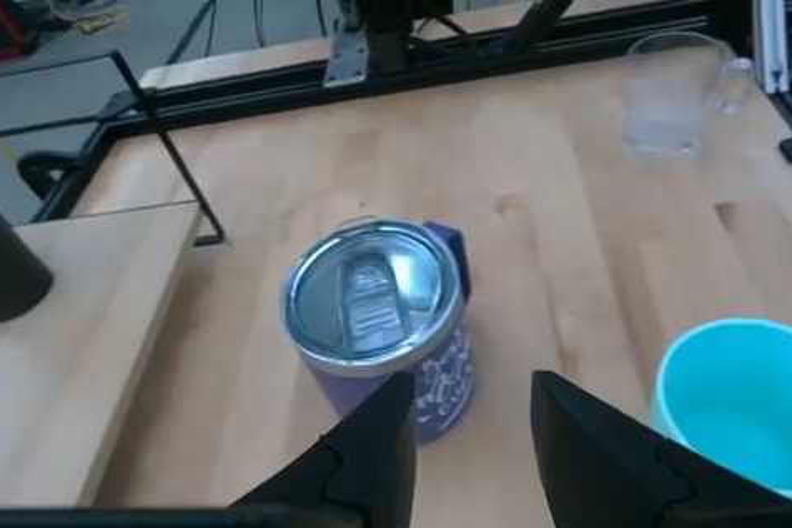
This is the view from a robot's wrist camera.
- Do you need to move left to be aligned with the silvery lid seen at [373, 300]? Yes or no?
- Yes
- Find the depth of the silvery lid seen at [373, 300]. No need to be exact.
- 29 cm
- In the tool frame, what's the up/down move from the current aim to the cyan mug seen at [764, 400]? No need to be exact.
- 9 cm down
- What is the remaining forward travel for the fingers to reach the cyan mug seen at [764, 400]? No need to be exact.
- 15 cm
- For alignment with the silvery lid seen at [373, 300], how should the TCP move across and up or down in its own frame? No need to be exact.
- 4 cm left and 4 cm down
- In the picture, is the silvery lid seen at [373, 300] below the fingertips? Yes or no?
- No
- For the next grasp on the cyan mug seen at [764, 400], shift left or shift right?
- Right
